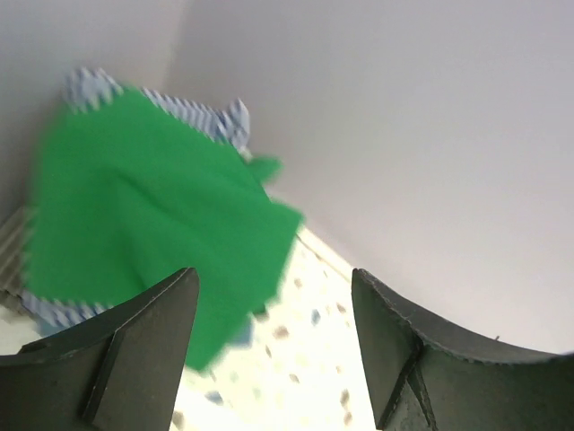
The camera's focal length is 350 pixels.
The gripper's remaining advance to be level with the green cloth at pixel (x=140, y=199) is 84 millimeters.
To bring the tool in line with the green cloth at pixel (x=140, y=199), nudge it left.
